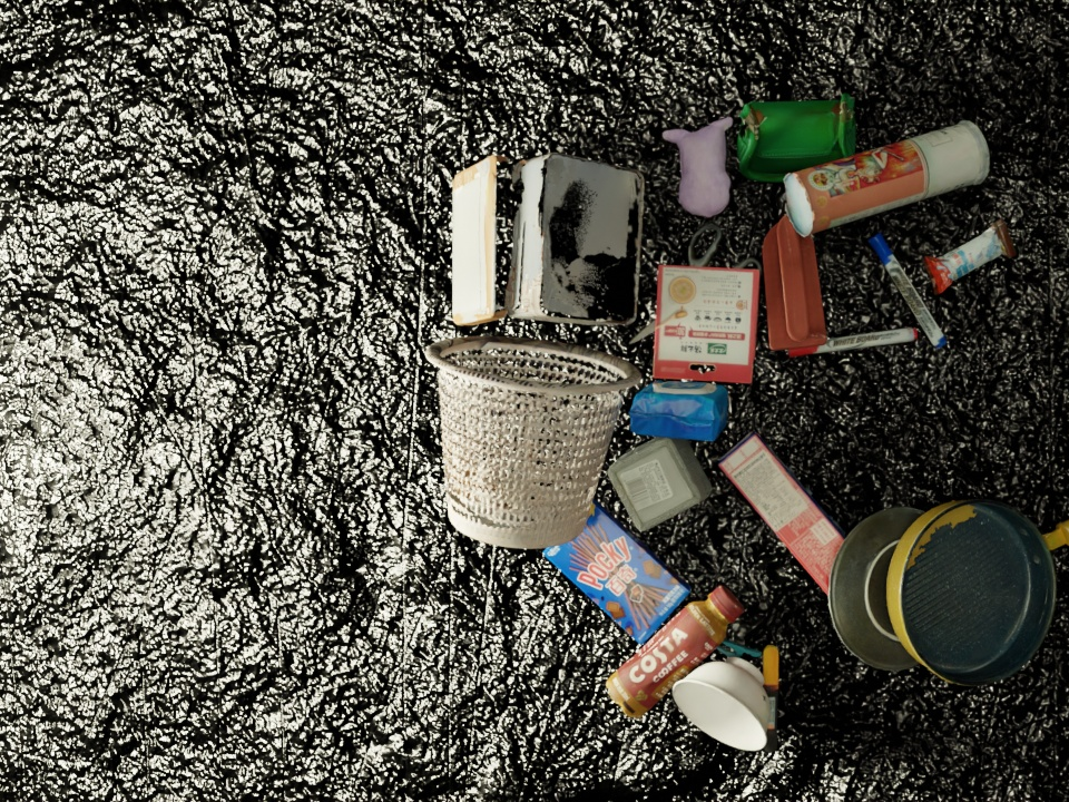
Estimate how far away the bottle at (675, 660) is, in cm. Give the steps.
Opposite edges: (617, 705), (735, 597)
Actual size across the view ≈ 18.1 cm
Size in the image = √((735 - 617)² + (705 - 597)²) = 160 px
Focal length ≈ 1020 px
Depth = focal length · actual size / size in the image = 1020 · 18.1 / 160 = 115.4 cm
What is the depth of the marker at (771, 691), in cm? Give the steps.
Opposite edges: (771, 644), (771, 750)
Actual size across the view ≈ 12.1 cm
Size in the image = 750 - 644 = 106 px
Depth = focal length · actual size / size in the image = 1020 · 12.1 / 106 = 116.4 cm
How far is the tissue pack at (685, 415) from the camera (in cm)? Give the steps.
Opposite edges: (630, 407), (728, 414)
Actual size across the view ≈ 10.7 cm
Size in the image = √((728 - 630)² + (414 - 407)²) = 98 px
Depth = focal length · actual size / size in the image = 1020 · 10.7 / 98 = 111.4 cm
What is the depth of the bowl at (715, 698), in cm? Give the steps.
Opposite edges: (674, 700), (769, 700)
Actual size across the view ≈ 10.7 cm
Size in the image = 769 - 674 = 95 px
Depth = focal length · actual size / size in the image = 1020 · 10.7 / 95 = 114.9 cm
